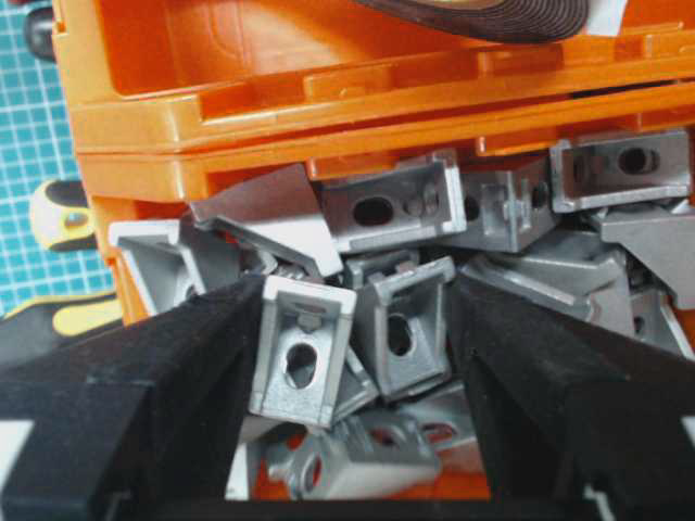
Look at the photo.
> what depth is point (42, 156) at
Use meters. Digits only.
0.385
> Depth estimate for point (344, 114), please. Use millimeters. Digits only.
137
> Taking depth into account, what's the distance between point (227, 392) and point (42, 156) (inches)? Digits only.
12.0
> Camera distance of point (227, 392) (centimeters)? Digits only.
12.9
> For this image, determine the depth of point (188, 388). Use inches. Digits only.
4.0
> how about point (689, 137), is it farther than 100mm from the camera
yes
